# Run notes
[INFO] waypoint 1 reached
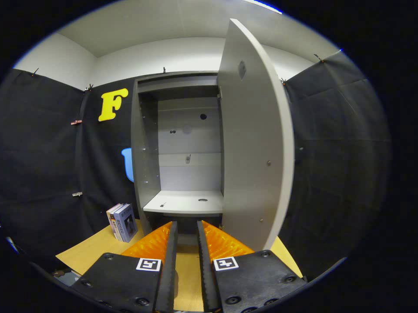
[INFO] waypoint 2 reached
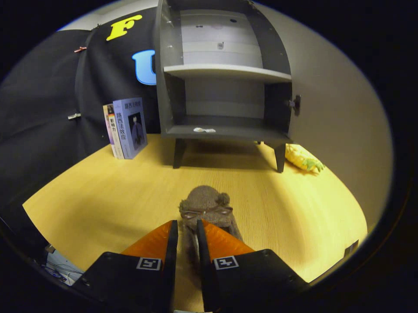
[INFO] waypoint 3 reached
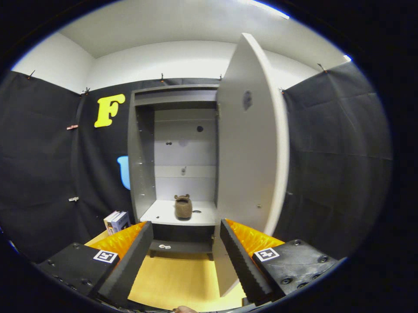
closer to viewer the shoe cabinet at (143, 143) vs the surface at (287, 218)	The shoe cabinet at (143, 143).
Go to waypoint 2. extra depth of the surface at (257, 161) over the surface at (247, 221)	21.5 cm.
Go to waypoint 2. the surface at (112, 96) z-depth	60.8 cm.
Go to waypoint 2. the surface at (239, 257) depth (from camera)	6.5 cm.
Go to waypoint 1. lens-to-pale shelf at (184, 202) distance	56.7 cm.
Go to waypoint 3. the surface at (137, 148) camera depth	52.6 cm.
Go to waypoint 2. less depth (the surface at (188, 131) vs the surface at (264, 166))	The surface at (188, 131).
